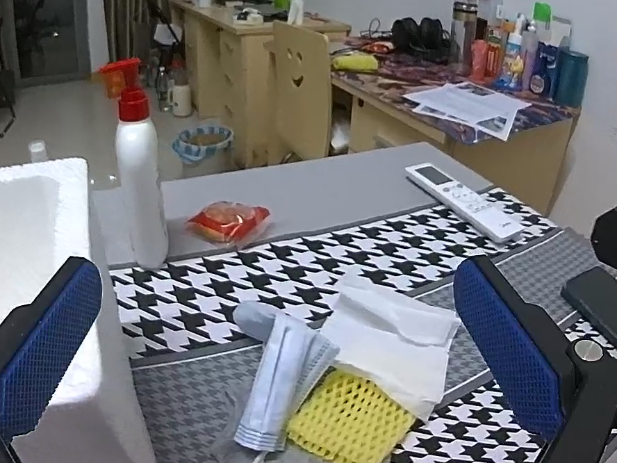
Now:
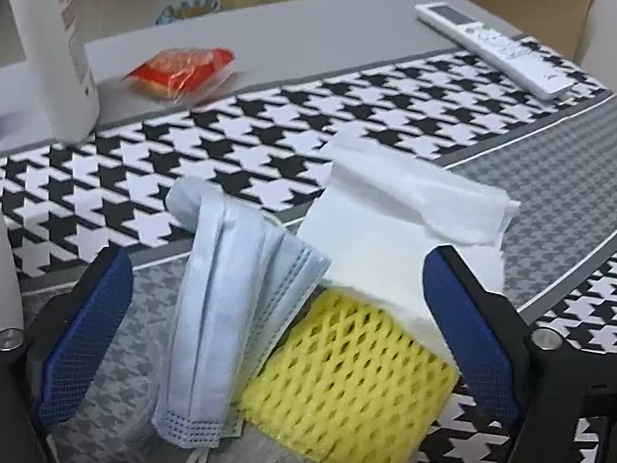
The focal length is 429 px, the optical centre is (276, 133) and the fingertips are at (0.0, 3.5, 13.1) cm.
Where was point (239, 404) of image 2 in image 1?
[286, 428]
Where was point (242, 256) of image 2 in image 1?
[296, 341]
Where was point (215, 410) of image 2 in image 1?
[275, 427]
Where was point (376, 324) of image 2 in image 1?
[365, 389]
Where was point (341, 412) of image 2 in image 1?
[344, 433]
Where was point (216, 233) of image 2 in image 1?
[283, 330]
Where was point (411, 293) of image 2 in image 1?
[387, 371]
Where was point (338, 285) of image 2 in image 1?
[343, 365]
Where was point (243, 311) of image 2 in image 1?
[295, 371]
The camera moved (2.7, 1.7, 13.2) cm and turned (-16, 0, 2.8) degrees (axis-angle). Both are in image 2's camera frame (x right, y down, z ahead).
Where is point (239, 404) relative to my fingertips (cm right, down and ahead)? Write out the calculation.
Match in image 1: (286, 428)
Lens distortion: too large to triangulate
Depth ≈ 13.3 cm
Right of the camera ≈ -1.4 cm
Down from the camera ≈ 9.8 cm
From the fingertips = (right, down, depth) − fingertips = (-1.4, 9.8, 13.3) − (0.0, 3.5, 13.1) = (-1.4, 6.3, 0.2) cm
Would the fingertips close on that exact spot? no
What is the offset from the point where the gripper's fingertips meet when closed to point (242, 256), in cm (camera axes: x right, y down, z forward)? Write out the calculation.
Match in image 1: (296, 341)
Lens distortion: too large to triangulate
Depth ≈ 13.1 cm
Right of the camera = (x − centre x) × depth ÷ focal length = (242 − 276) × 13.1 ÷ 429 = -1.0 cm
Down from the camera = (y − centre y) × depth ÷ focal length = (256 − 133) × 13.1 ÷ 429 = 3.8 cm
From the fingertips = (right, down, depth) − fingertips = (-1.0, 3.8, 13.1) − (0.0, 3.5, 13.1) = (-1.0, 0.3, 0.0) cm
Would the fingertips close on that exact spot? yes
